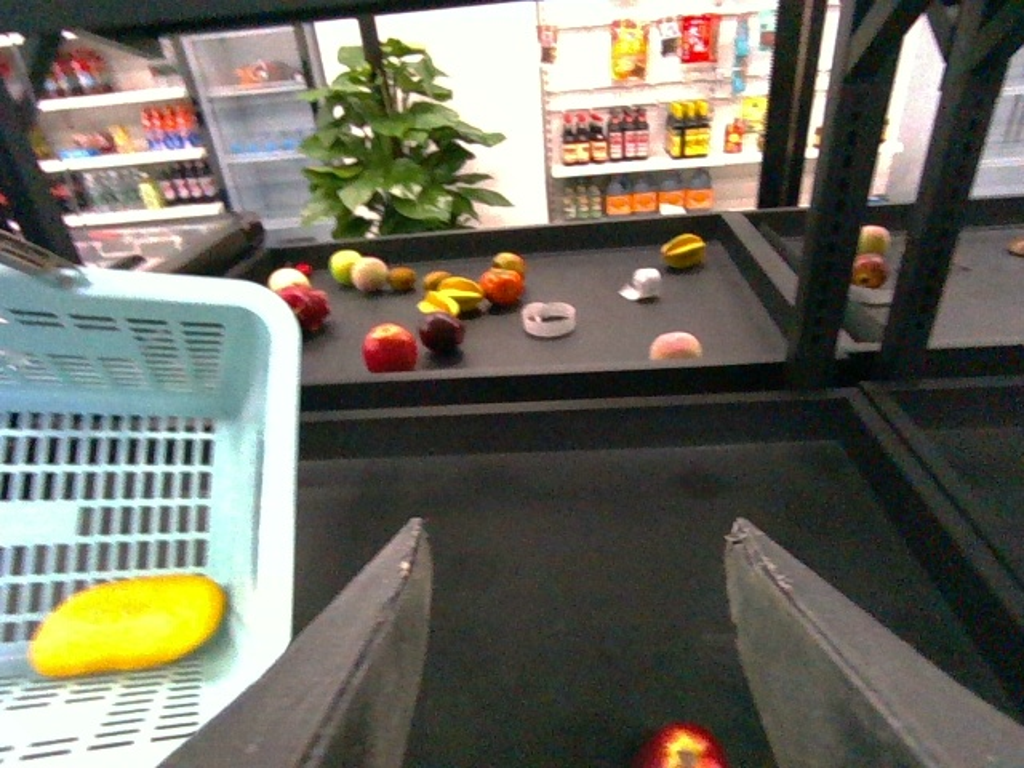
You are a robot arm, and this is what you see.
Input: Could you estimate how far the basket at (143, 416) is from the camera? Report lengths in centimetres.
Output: Around 52.2 centimetres.
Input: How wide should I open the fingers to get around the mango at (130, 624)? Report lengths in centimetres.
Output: Around 6.4 centimetres.
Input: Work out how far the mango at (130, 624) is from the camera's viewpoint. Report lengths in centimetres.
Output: Around 43.8 centimetres.
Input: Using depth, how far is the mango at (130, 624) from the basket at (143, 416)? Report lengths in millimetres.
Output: Around 169 millimetres.
